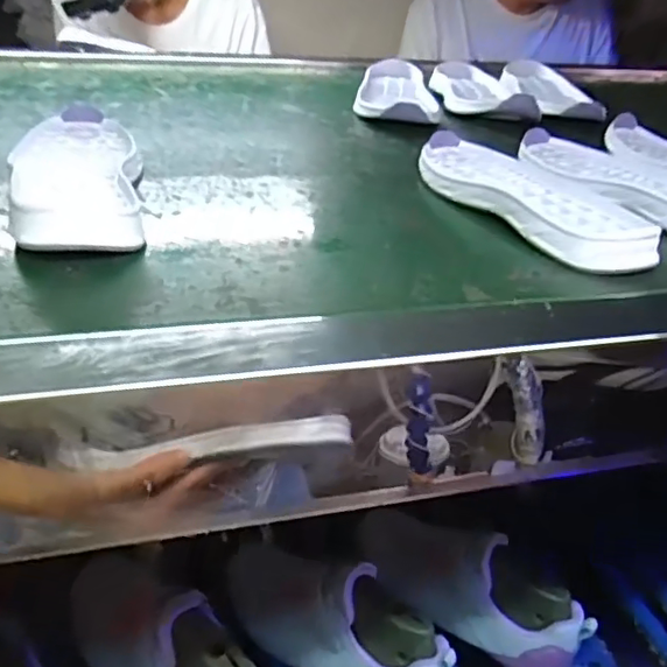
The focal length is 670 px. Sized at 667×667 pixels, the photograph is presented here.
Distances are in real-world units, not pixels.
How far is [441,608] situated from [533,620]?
8.2cm

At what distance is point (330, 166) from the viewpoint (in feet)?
1.77

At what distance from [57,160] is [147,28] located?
100.1cm

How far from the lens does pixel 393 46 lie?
5.714ft

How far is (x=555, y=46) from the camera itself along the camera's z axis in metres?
1.52

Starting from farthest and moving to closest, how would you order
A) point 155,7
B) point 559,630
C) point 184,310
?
point 155,7 > point 559,630 > point 184,310

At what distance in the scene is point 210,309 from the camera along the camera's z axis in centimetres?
32.9

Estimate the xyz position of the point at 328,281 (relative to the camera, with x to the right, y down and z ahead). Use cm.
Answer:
(-0.3, -2.8, 36.3)

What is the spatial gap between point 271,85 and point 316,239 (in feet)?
1.46

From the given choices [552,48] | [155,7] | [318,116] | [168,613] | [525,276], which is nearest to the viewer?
[525,276]

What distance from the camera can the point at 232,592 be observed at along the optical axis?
60.8 cm

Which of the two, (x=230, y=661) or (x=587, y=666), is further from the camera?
(x=587, y=666)

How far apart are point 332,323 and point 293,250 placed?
3.80 inches

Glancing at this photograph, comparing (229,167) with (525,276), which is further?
(229,167)

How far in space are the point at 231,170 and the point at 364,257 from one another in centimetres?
17.0

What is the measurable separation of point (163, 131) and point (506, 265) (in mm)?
350

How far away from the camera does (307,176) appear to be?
51.5 centimetres

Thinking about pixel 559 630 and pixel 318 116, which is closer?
pixel 559 630

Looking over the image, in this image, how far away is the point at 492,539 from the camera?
57.7 cm

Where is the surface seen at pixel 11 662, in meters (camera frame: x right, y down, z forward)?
(-0.221, 0.225, 0.455)

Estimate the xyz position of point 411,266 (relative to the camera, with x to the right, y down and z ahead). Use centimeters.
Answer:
(4.5, -3.9, 38.9)

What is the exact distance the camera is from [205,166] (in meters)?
0.52

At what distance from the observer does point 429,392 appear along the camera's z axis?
68.2 centimetres
